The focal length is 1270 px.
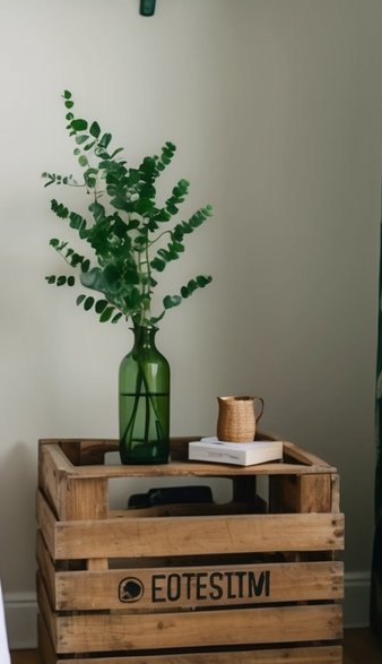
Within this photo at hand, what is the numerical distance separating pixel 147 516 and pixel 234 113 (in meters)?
0.89

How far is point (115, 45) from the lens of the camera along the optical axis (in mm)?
2709

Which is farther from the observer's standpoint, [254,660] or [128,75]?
[128,75]

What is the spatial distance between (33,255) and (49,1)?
541 millimetres

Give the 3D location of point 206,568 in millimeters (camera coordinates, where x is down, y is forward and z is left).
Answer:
(410, 2280, -28)

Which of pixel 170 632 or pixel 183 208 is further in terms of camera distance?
pixel 183 208

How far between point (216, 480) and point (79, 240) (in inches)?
23.9

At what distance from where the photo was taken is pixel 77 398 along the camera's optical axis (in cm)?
276

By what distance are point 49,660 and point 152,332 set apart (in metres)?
0.64

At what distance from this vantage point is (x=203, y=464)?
2.40 m

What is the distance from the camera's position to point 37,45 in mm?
2675

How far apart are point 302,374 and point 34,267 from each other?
645 millimetres

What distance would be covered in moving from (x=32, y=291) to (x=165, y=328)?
302mm

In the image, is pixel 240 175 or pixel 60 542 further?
pixel 240 175

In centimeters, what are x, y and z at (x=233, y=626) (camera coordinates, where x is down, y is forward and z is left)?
(51, 228, -8)

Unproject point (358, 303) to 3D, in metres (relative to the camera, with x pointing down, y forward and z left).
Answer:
(-0.06, 2.88, -0.38)

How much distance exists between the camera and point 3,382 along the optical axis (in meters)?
2.73

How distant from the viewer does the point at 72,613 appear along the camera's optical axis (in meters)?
2.24

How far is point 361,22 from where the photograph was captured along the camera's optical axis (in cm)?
282

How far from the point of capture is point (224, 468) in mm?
2376

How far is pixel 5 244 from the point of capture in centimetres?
270
